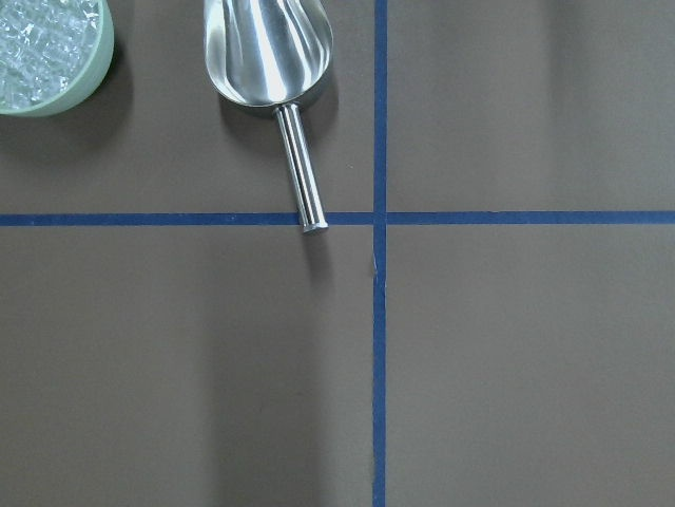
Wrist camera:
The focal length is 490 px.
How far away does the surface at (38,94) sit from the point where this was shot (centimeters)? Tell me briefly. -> From where the picture was taken, the surface at (38,94) is about 37.1 cm away.
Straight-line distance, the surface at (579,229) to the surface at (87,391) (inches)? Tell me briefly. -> The real-world distance between the surface at (579,229) and the surface at (87,391) is approximately 16.2 in.
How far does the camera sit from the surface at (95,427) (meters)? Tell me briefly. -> The depth of the surface at (95,427) is 0.393 m.
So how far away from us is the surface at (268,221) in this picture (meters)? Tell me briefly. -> The surface at (268,221) sits 0.394 m from the camera.
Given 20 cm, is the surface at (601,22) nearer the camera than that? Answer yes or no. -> no
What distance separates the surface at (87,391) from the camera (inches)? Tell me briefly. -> From the viewpoint of this photo, the surface at (87,391) is 15.5 in away.
